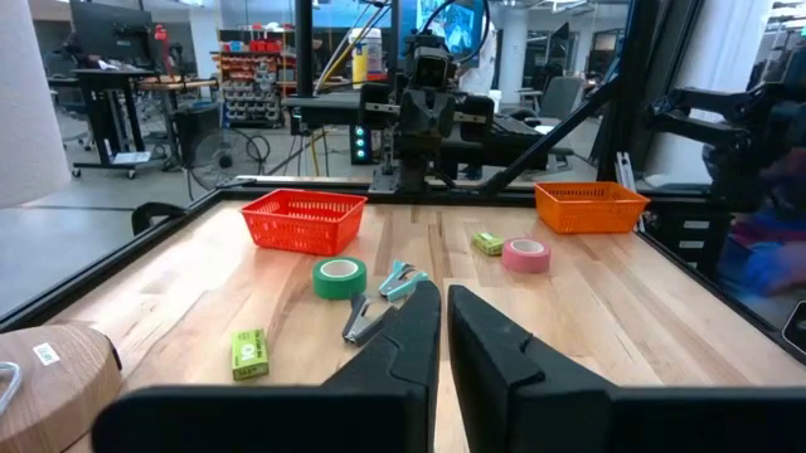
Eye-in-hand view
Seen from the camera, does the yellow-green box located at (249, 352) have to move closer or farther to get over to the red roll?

farther

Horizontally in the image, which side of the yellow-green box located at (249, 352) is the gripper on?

right

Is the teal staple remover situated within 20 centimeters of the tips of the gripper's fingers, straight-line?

nope

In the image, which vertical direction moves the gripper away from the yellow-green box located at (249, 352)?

up

